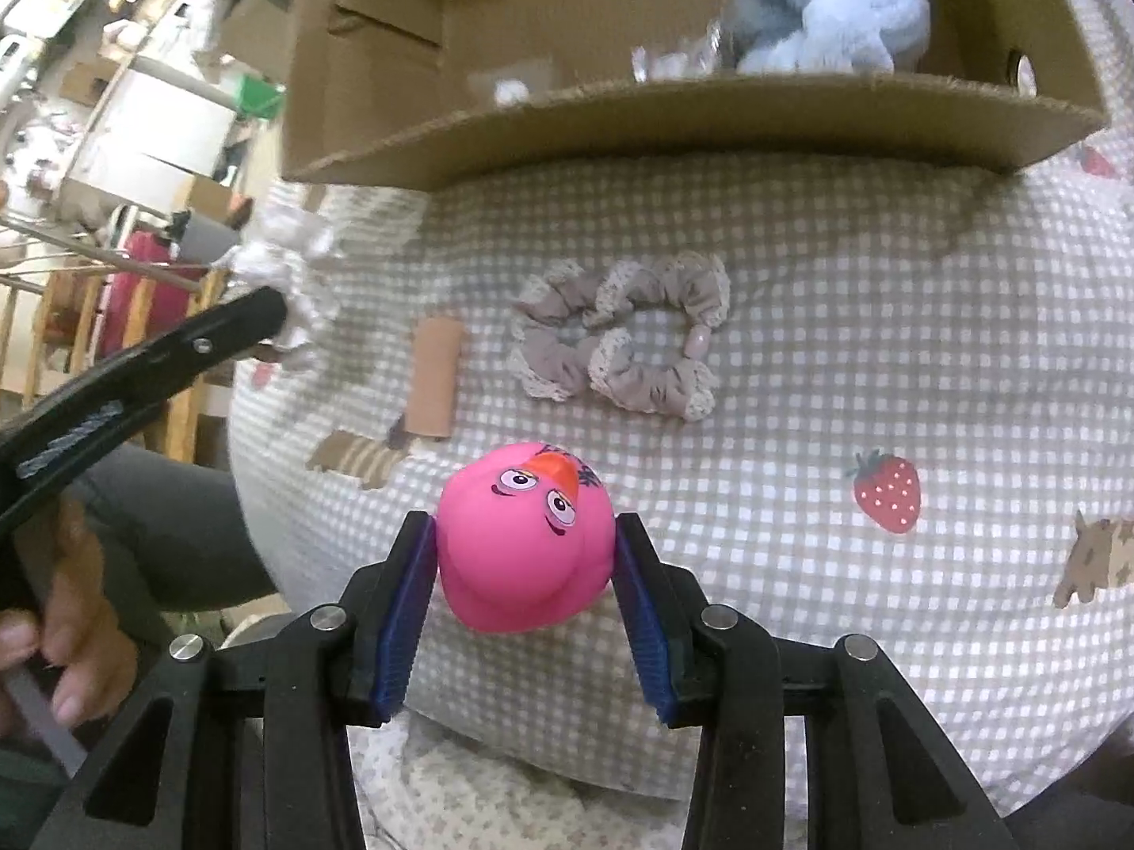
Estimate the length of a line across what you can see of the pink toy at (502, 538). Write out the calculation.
Actual size ≈ 3.9 cm
Edge pixels: (437, 544), (614, 530)
Apparent size = √((614 − 437)² + (544 − 530)²) = 178 px
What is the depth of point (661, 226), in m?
0.158
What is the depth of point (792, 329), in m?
0.133
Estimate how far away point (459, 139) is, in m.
0.142
